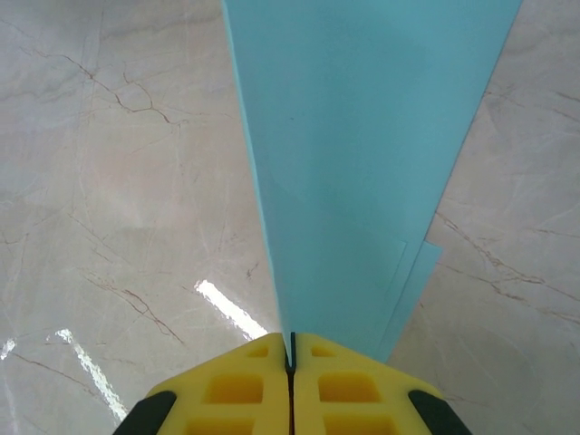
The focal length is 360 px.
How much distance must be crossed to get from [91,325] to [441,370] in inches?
4.91

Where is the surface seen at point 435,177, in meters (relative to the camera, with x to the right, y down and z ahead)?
(0.041, -0.011, 0.098)

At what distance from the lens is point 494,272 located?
0.090 meters

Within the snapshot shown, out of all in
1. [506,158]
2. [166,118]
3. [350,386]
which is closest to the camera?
[350,386]

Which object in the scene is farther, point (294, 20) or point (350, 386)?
point (294, 20)

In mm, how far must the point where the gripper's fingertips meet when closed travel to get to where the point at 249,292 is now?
28

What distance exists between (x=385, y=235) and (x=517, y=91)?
51 mm

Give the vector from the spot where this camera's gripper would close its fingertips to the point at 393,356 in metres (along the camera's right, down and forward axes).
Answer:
(0.028, 0.002, 0.003)

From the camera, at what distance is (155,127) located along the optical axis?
0.138 meters

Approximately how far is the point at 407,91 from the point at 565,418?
0.297ft

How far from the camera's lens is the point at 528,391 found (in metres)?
0.084

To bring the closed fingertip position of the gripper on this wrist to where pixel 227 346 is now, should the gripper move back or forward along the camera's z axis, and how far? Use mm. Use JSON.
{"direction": "forward", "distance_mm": 22}

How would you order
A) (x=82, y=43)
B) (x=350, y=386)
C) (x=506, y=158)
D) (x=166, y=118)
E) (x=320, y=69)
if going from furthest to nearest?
1. (x=82, y=43)
2. (x=166, y=118)
3. (x=320, y=69)
4. (x=506, y=158)
5. (x=350, y=386)

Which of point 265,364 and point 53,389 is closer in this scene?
point 265,364

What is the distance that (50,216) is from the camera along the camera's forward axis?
6.08 inches

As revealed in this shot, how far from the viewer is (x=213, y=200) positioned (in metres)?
0.124

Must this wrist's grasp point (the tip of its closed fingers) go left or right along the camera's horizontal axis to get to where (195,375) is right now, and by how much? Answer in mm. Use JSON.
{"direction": "left", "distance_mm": 19}

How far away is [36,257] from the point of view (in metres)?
0.154

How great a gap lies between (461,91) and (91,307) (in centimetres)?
14.9

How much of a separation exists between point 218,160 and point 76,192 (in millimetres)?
70

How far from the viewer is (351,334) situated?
100mm

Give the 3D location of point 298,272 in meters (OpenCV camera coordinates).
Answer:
(0.004, 0.016, 0.109)

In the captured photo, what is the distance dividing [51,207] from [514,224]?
0.570 ft

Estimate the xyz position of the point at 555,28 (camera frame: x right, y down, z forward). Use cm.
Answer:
(7.0, -4.9, 9.2)

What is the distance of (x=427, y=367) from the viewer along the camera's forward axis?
3.65 inches

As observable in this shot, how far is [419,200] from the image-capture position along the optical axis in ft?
0.323

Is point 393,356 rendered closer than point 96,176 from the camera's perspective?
Yes
